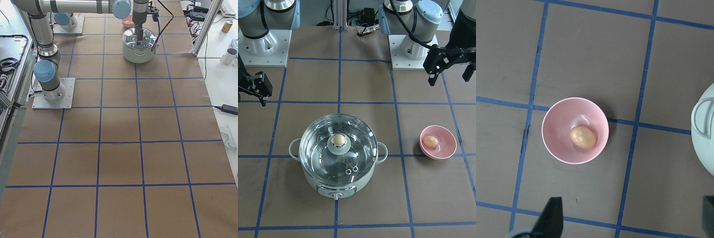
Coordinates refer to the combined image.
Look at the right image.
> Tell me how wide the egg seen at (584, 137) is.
2.3 in
